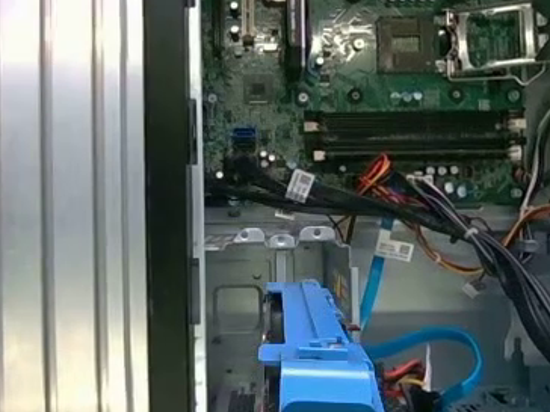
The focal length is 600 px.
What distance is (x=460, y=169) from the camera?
437mm

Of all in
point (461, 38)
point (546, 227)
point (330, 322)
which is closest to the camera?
point (330, 322)

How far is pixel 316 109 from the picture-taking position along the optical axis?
440 millimetres

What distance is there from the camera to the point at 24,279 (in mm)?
456

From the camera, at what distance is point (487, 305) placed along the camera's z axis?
0.46 m

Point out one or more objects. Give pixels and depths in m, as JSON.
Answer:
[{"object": "slatted alu table", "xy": [18, 124], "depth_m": 0.454}]

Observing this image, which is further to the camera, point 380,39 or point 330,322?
point 380,39

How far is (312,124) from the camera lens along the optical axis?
0.42 metres

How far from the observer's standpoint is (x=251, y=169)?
1.274ft

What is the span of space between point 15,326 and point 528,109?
1.390 feet

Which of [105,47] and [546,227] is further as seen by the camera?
[105,47]

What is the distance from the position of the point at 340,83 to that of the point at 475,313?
0.20 meters

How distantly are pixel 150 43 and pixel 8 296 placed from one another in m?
0.27

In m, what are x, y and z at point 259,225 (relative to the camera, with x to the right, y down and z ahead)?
(-0.012, 0.014, 0.450)

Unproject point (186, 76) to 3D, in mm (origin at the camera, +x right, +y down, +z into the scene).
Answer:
(-42, -62, 282)

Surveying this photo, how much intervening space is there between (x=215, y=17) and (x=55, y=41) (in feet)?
0.41

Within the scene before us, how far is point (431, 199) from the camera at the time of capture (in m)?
0.39

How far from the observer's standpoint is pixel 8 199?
1.492ft
